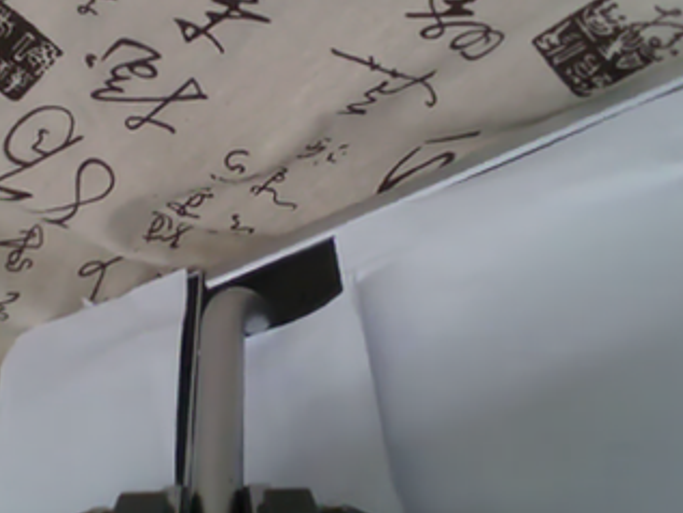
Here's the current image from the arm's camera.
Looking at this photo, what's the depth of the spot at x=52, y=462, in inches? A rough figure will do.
Depth: 13in.

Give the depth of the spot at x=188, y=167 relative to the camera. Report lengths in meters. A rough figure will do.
Roughly 0.35m.

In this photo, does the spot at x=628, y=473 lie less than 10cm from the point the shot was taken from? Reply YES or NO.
NO

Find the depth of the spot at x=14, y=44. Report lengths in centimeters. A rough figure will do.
The depth is 32cm.

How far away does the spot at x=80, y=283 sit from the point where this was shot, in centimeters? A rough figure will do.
38cm from the camera.

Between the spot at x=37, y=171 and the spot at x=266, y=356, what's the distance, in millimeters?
roughly 115mm

